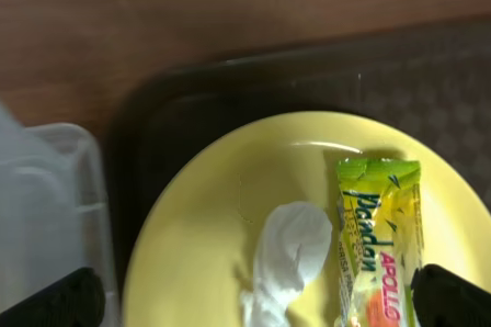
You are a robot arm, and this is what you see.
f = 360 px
**Which should a helper touch first if told to work through the objects from left to right in this photo, the green-and-yellow snack wrapper or the white tissue?**
the white tissue

**Suppose an object were set at the exact midpoint of the white tissue and the green-and-yellow snack wrapper. Would it show up right of the white tissue in the image?**
yes

**Which edge of the photo, left or right, is the black tray at column 486, row 86 farther from?**
left

